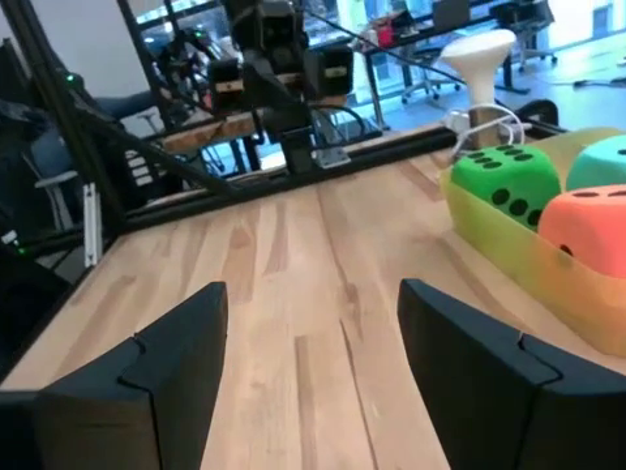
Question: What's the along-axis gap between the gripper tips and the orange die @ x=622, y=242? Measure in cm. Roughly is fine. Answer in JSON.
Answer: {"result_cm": 14}

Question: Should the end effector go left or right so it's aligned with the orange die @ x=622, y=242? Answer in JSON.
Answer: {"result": "right"}

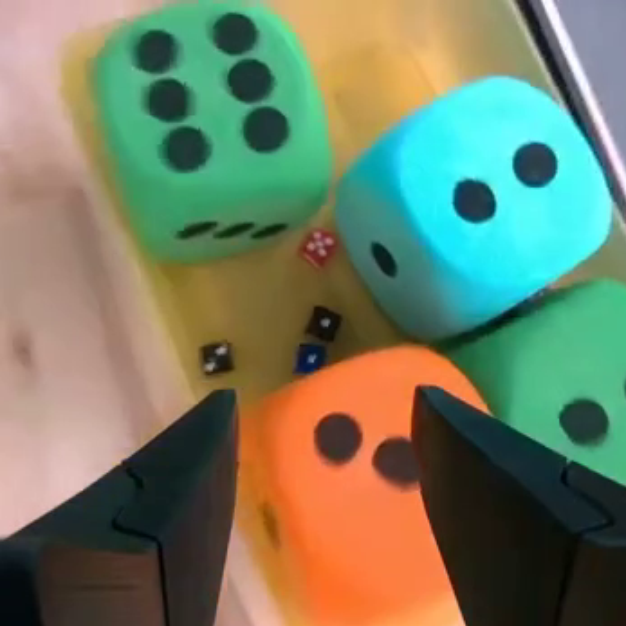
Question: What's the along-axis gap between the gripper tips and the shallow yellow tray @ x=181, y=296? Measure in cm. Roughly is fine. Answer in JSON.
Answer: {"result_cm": 17}

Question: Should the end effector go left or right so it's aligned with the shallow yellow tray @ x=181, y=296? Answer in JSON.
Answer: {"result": "left"}

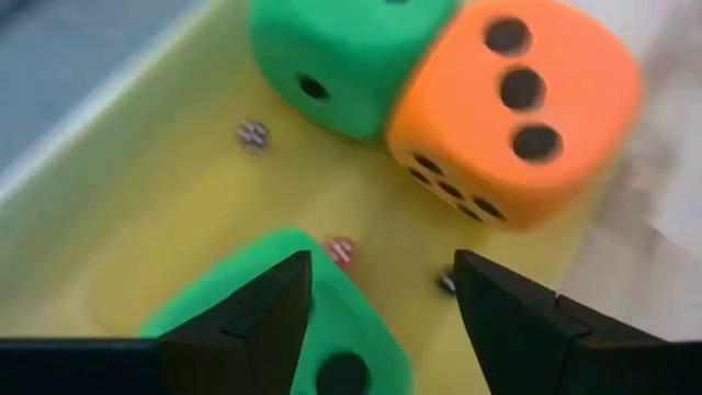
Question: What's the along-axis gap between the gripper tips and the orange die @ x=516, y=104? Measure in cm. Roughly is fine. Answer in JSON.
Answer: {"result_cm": 4}

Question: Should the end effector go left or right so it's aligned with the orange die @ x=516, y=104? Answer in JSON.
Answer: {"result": "right"}

